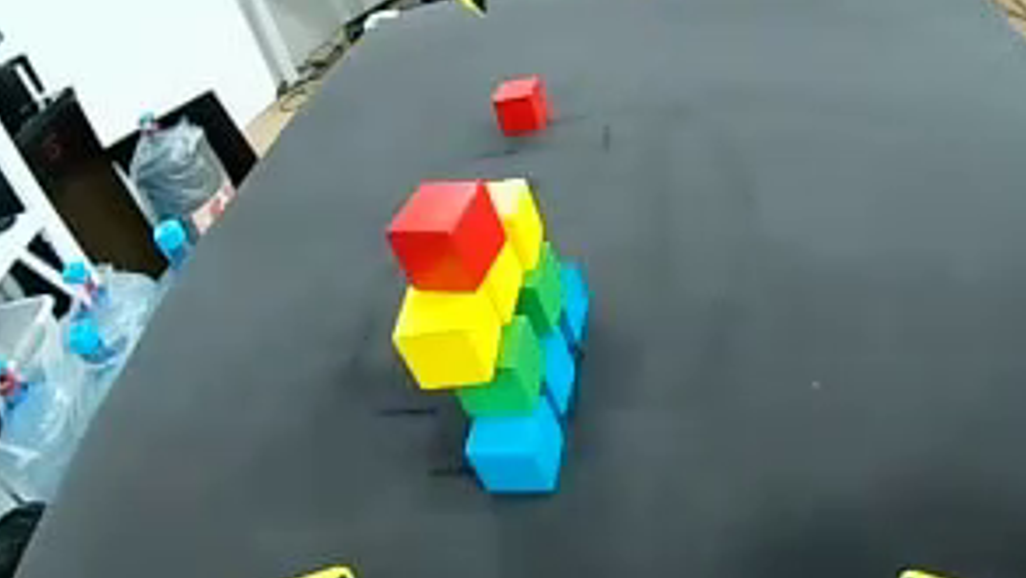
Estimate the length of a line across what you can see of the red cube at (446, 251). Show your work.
Physical size ≈ 3.9 cm
Endpoints: (446, 183), (446, 289)
Apparent size = 289 − 183 = 106 px
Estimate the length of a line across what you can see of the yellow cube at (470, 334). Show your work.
Physical size ≈ 3.4 cm
Endpoints: (452, 293), (489, 377)
Apparent size = √((489 − 452)² + (377 − 293)²) = 92 px
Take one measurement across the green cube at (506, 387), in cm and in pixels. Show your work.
Physical size ≈ 3.6 cm
Endpoints: (488, 414), (538, 342)
Apparent size = √((538 − 488)² + (414 − 342)²) = 88 px
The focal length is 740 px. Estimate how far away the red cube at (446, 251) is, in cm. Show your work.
Distance from the camera = focal length × physical size / apparent size = 740 × 3.9 / 106 = 27.2 cm
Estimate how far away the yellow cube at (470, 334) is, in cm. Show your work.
Distance from the camera = focal length × physical size / apparent size = 740 × 3.4 / 92 = 27.3 cm
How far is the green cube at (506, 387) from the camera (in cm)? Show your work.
Distance from the camera = focal length × physical size / apparent size = 740 × 3.6 / 88 = 30.3 cm
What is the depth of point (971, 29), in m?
0.538
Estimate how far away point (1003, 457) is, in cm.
27.1
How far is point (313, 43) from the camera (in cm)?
305.8
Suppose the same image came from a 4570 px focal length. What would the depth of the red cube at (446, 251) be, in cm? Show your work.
Distance from the camera = focal length × physical size / apparent size = 4570 × 3.9 / 106 = 168.1 cm
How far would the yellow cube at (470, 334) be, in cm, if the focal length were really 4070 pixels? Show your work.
Distance from the camera = focal length × physical size / apparent size = 4070 × 3.4 / 92 = 150.4 cm
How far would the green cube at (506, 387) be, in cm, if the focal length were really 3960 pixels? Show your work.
Distance from the camera = focal length × physical size / apparent size = 3960 × 3.6 / 88 = 162.0 cm
